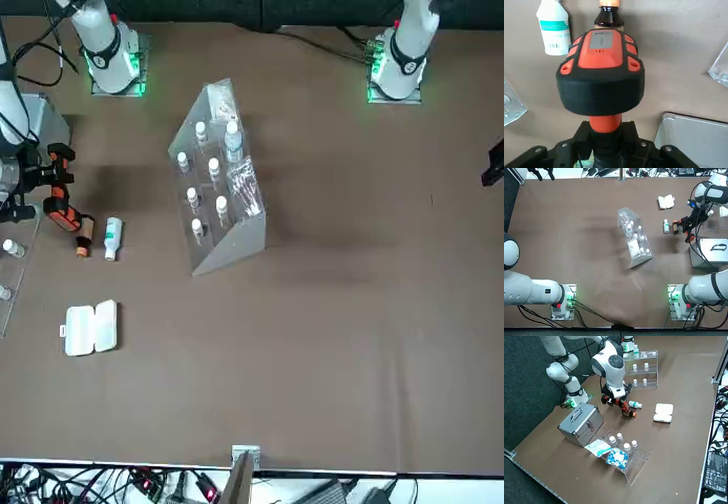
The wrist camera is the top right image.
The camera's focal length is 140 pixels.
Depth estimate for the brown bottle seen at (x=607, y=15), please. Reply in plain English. The z-distance from the camera to the brown bottle seen at (x=607, y=15) is 0.187 meters.
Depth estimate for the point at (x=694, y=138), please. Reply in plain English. The z-distance from the camera to the point at (x=694, y=138) is 0.230 meters.
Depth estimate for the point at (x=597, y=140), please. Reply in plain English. The z-distance from the camera to the point at (x=597, y=140) is 0.114 meters.
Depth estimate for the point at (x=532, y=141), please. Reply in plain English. The z-distance from the camera to the point at (x=532, y=141) is 0.472 meters.
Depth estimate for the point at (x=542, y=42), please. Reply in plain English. The z-distance from the camera to the point at (x=542, y=42) is 0.266 meters.
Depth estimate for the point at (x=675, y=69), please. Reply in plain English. The z-distance from the camera to the point at (x=675, y=69) is 0.237 meters.
